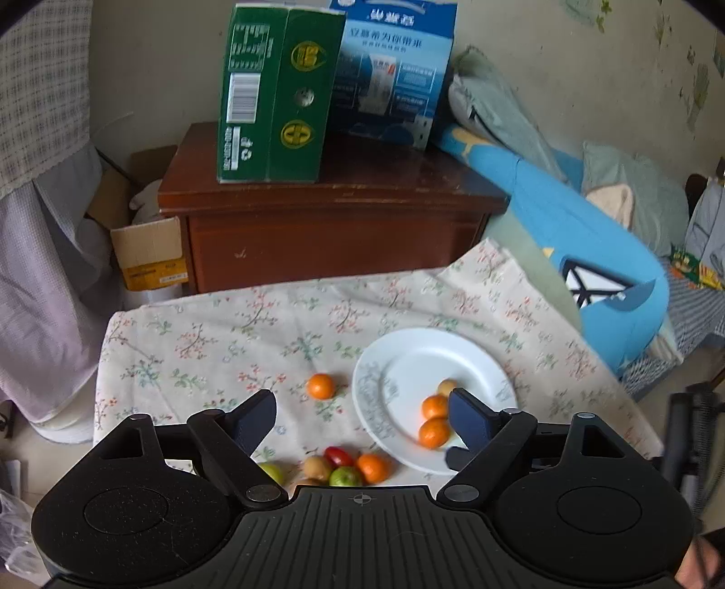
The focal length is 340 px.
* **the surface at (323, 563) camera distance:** 4.3 cm.
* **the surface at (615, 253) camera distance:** 32.8 cm.
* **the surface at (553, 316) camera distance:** 41.7 cm.
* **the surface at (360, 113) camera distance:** 54.9 cm.
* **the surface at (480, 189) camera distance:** 46.9 cm.
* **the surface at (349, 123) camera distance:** 56.2 cm.
